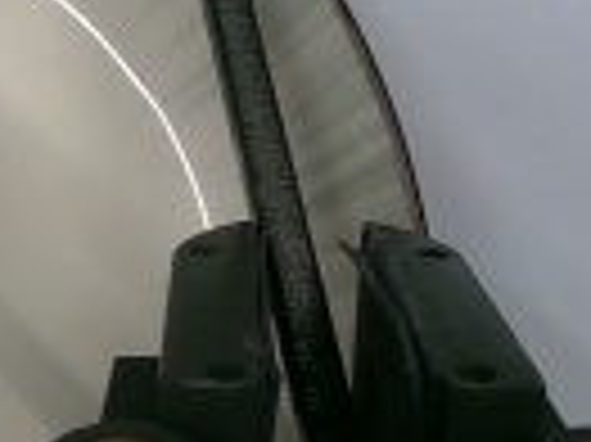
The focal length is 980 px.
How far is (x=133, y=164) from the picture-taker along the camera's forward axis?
12.9 centimetres

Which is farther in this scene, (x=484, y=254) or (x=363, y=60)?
(x=484, y=254)

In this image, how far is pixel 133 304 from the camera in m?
0.13

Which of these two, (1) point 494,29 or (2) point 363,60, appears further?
(1) point 494,29

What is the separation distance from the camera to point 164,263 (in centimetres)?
12.9

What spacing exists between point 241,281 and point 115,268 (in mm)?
45

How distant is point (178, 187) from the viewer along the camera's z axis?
5.07 inches

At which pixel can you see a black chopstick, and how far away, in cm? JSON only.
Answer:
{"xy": [241, 65], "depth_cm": 10.1}

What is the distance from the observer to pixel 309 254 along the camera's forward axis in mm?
95

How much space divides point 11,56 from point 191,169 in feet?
0.09

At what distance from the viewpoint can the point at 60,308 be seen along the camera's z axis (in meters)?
0.13

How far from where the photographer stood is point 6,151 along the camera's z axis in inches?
5.08

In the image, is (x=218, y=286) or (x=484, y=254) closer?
(x=218, y=286)

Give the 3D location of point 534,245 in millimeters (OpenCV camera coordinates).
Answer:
(35, 4, 147)

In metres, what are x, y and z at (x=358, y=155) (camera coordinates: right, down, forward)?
(0.006, -0.006, 0.095)

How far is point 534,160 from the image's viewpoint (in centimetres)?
15.0
